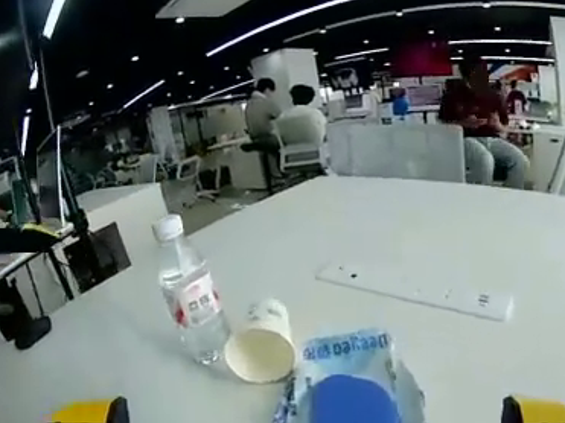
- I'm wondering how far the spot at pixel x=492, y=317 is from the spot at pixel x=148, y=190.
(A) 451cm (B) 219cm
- B
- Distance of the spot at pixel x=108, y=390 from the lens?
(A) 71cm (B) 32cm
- B
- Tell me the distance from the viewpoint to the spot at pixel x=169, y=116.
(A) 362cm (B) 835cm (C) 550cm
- C
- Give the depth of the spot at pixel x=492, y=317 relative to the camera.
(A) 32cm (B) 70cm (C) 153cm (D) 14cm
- A
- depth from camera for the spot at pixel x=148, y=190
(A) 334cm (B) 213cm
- B
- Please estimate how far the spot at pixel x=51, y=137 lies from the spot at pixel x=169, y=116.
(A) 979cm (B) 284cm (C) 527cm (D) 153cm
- C
